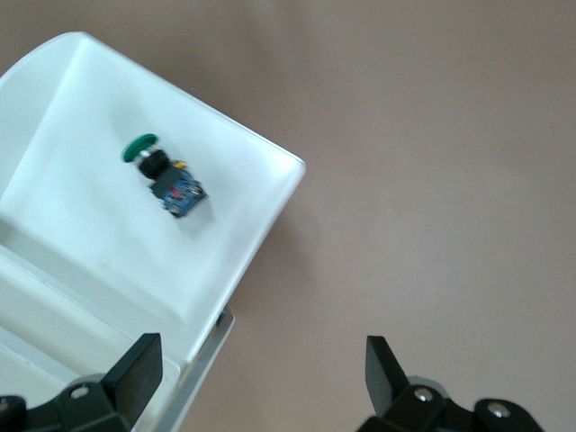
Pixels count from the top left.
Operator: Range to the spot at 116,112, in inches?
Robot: About 13.8 in.
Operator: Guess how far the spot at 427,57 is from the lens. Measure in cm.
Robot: About 39.4 cm.
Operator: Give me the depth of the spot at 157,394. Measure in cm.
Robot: About 30.7 cm.
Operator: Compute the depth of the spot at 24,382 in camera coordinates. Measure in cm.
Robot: About 30.3 cm.
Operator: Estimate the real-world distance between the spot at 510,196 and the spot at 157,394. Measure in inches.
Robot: About 16.7 in.
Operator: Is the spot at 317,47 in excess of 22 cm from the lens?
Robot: Yes.
